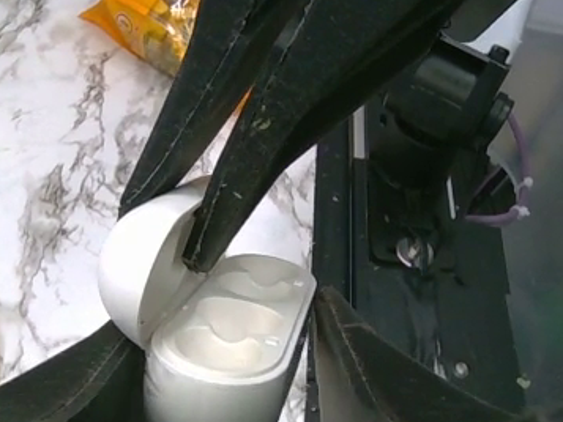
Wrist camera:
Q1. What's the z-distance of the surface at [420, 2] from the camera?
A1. approximately 0.100m

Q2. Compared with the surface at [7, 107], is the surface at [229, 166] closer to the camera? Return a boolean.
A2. true

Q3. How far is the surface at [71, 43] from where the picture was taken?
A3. approximately 0.581m

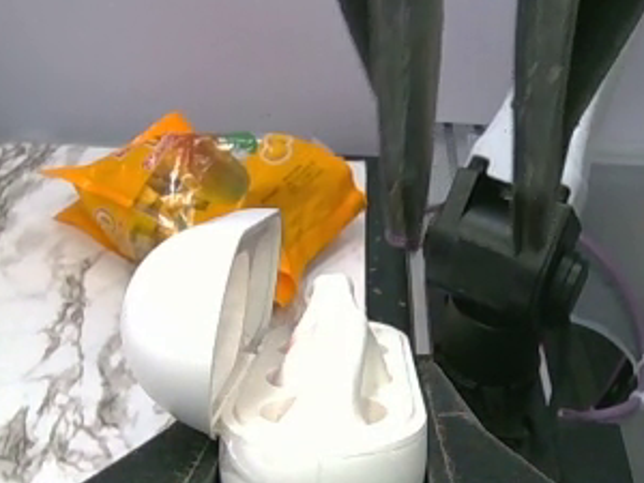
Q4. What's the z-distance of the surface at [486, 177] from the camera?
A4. approximately 0.457m

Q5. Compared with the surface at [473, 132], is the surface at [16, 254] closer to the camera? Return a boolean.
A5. true

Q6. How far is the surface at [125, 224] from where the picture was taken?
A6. approximately 0.593m

